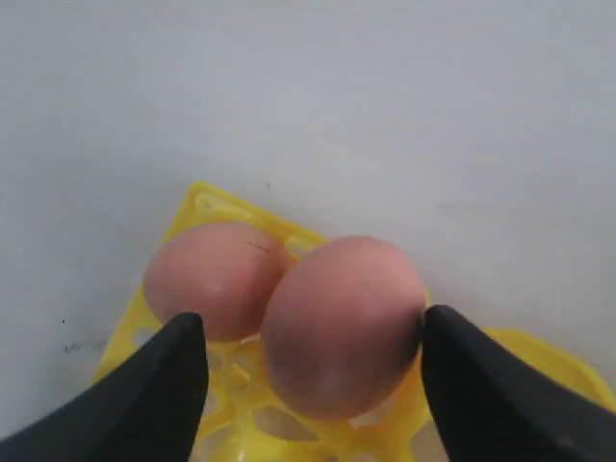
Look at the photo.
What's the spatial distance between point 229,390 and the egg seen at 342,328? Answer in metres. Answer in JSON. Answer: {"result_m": 0.064}
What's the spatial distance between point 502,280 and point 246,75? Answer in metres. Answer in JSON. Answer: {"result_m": 0.167}
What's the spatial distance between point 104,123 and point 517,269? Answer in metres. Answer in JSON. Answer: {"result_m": 0.263}
